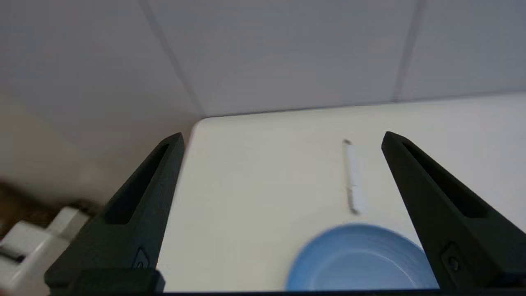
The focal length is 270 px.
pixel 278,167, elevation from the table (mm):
0
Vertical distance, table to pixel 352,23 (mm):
174
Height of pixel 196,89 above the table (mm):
81
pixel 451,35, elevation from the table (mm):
131
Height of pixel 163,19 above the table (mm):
227
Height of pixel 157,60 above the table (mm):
157
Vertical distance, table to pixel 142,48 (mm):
184
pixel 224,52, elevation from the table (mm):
154
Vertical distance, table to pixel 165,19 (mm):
226
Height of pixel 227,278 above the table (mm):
0
